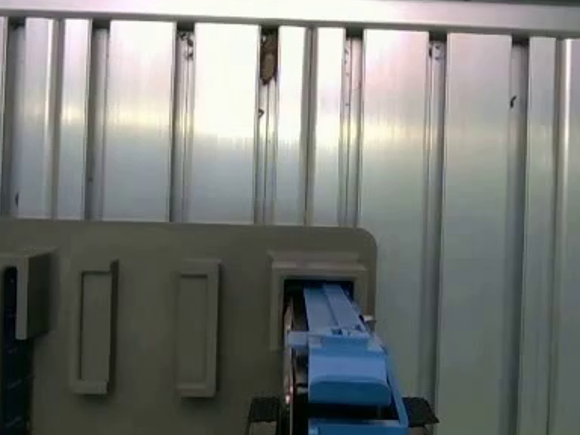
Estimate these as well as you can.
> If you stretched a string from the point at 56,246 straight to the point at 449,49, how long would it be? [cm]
20.5 cm.
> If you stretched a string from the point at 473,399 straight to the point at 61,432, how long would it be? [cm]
19.2 cm.
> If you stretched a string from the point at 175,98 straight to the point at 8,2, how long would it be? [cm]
9.2 cm.
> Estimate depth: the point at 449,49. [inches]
11.1 in.
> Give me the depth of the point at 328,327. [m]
0.168 m.
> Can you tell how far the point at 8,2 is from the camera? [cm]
28.0 cm.
